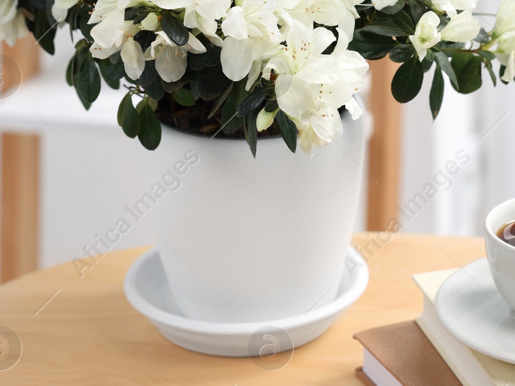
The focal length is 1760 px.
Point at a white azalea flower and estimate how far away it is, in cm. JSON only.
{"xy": [317, 83], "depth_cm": 97.0}
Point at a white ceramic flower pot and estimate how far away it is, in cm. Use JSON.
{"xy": [254, 221], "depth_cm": 105.4}
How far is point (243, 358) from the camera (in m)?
1.11
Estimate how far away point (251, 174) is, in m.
1.05
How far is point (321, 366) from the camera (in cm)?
110.4
